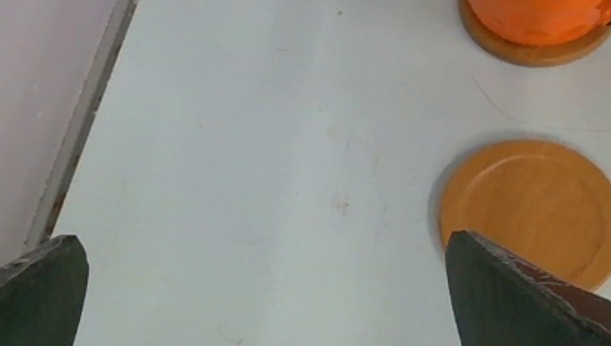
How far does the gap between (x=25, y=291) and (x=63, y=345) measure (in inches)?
0.96

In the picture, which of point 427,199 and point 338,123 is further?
point 338,123

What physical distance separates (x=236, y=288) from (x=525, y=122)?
0.601ft

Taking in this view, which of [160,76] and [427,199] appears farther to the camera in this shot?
[160,76]

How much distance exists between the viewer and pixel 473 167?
0.348 metres

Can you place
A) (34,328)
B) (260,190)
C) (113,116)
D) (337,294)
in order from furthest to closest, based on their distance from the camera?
(113,116) > (260,190) > (337,294) > (34,328)

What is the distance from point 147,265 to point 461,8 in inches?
9.38

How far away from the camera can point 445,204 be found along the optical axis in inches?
13.51

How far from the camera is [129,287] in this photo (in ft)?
1.180

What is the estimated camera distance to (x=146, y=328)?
349mm

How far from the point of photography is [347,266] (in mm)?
344

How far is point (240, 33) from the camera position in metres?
0.410

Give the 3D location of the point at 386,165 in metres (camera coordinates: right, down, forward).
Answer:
(0.045, -0.004, 0.362)

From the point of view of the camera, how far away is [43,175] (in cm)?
41.9

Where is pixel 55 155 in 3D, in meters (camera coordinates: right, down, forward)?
(-0.170, -0.012, 0.424)

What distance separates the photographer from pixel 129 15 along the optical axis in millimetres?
451

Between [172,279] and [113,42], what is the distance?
187 millimetres

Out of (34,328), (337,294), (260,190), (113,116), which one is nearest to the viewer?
(34,328)

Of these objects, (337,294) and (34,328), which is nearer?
(34,328)

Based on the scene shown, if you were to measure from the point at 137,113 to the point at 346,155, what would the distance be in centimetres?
13.7

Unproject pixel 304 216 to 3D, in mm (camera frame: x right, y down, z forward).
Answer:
(-1, 24, 358)

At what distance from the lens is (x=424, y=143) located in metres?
0.363

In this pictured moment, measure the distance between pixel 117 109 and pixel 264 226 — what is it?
0.422 feet
